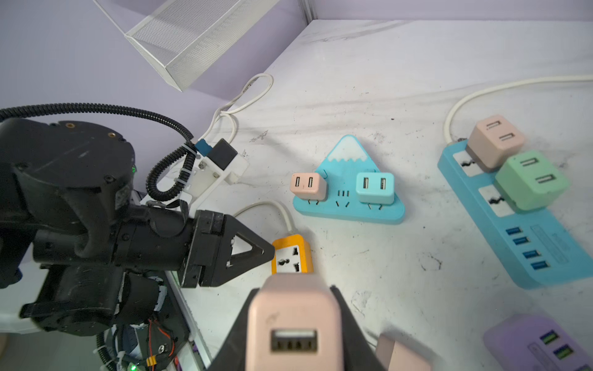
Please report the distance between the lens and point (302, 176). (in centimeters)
27.2cm
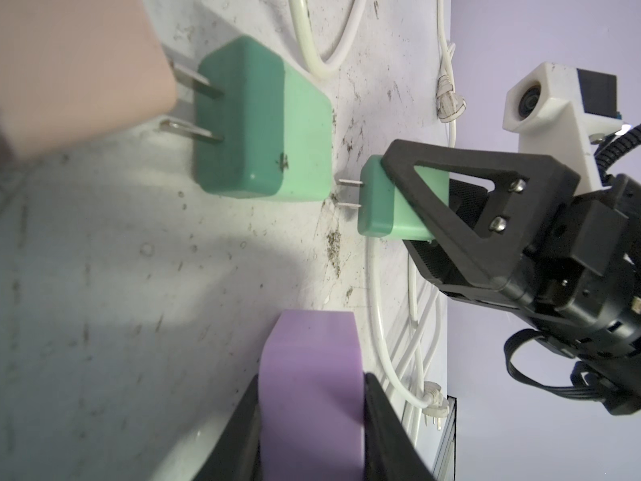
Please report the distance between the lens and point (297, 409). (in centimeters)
7.9cm
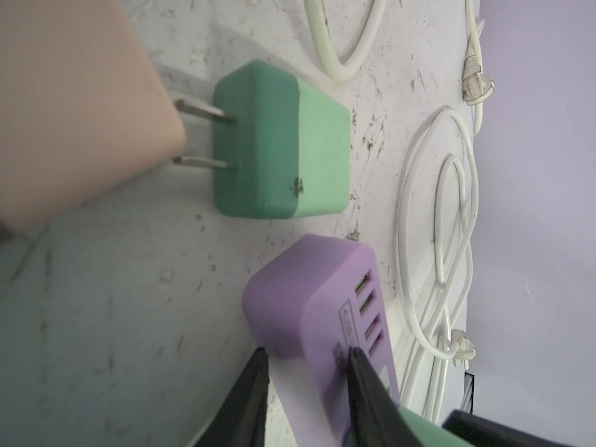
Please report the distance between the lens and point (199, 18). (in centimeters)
7.9cm
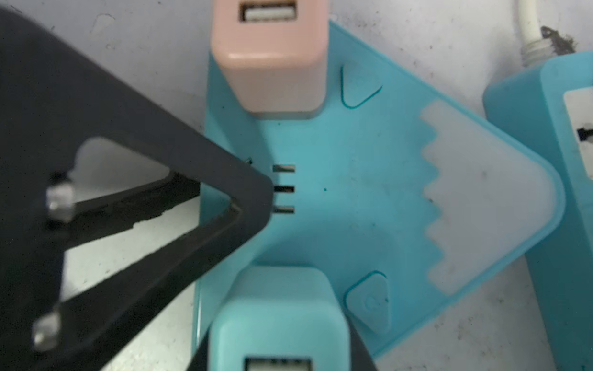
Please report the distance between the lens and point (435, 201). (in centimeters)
10.6cm
